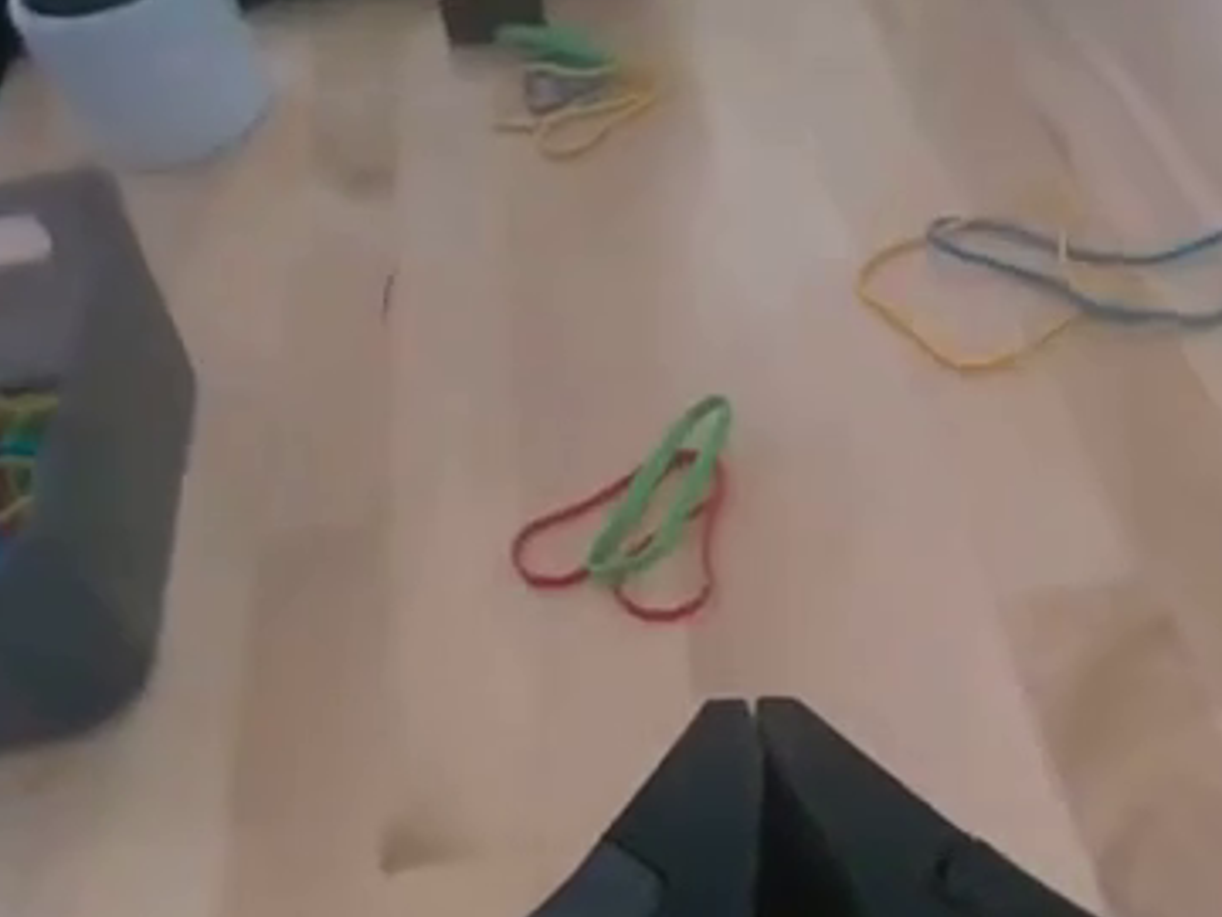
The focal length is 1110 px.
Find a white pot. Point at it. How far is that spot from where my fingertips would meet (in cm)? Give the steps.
Where the fingertips would meet: at (735, 781), depth ≈ 10.9 cm
White pot: at (154, 69), depth ≈ 50.0 cm
Forward = object depth − fingertip depth = 50.0 − 10.9 = 39.1 cm
Right of the fingertips ≈ -22.7 cm
Down from the fingertips ≈ -25.7 cm
Straight-line distance = √(forward² + right² + down²) = √(39.1² + (-22.7)² + (-25.7)²) = 52.0 cm
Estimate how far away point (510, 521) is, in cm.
37.3
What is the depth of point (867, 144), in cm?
47.7
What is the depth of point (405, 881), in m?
0.298
